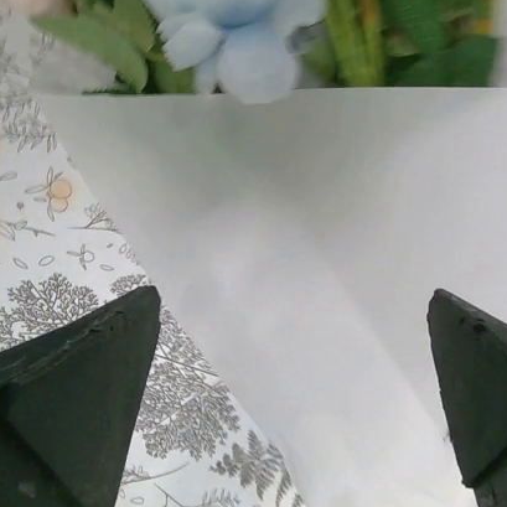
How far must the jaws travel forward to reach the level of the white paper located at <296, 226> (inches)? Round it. 4 inches
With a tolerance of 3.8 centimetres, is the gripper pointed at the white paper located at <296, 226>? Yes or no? no
